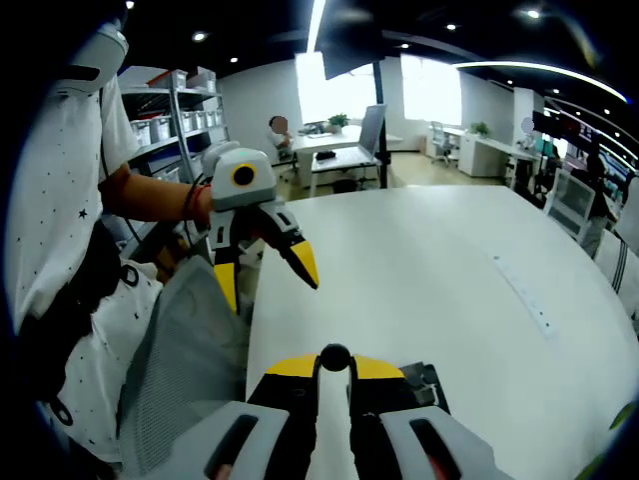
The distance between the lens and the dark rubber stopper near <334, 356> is 11.2 centimeters.
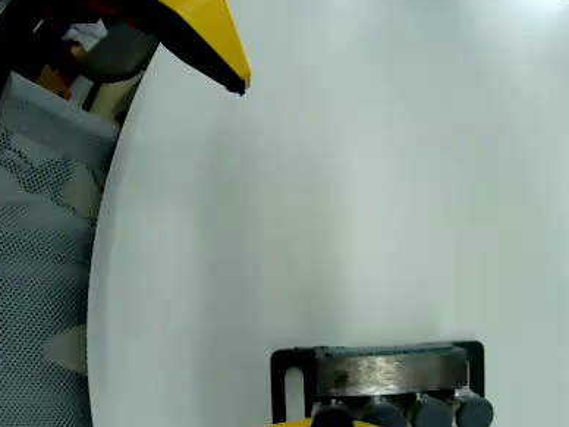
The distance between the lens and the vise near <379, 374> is 12.7 centimeters.
